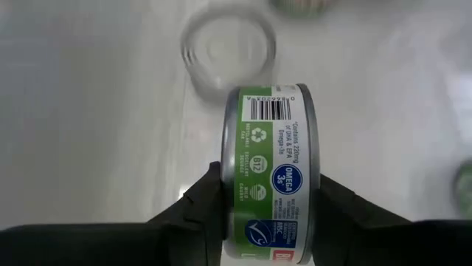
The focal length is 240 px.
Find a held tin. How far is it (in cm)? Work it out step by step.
Position in the image: (272, 177)
Edge pixels: (221, 174), (319, 174)
Size in pixels = 319 - 221 = 98 px
True size ≈ 3.3 cm
Distance = focal length · true size / size in pixels = 240 · 3.3 / 98 = 8.1 cm
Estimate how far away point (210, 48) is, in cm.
24.7
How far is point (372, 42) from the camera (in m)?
0.252
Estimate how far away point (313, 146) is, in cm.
8.1
